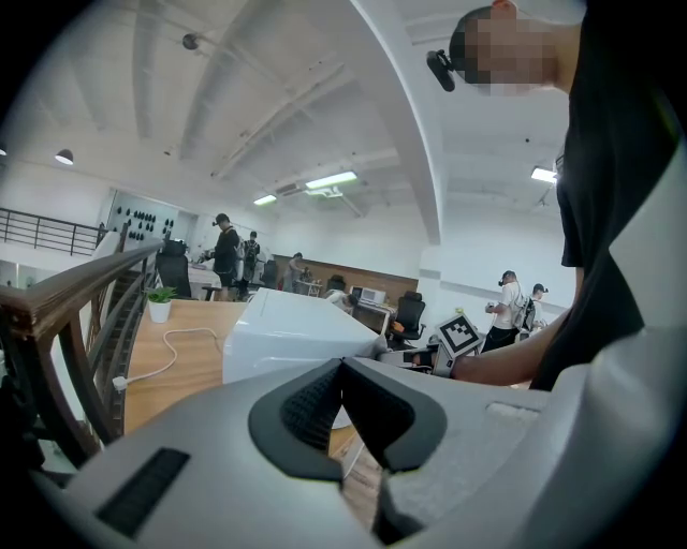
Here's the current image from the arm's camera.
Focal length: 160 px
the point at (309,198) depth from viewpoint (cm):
449
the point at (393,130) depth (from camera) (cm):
88
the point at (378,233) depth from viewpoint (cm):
369
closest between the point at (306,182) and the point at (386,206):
point at (306,182)
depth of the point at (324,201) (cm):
446
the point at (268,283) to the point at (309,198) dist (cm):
311
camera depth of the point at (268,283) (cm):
533
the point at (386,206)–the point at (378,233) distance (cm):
71
